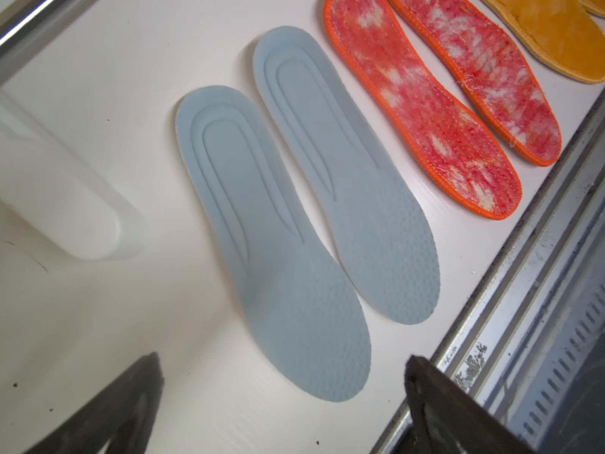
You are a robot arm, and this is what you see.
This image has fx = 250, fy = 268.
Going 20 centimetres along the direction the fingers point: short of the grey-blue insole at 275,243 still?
no
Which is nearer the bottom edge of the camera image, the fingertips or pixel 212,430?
pixel 212,430
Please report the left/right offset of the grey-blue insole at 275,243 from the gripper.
0.7 centimetres left
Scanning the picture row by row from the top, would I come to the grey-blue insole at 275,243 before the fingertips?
yes
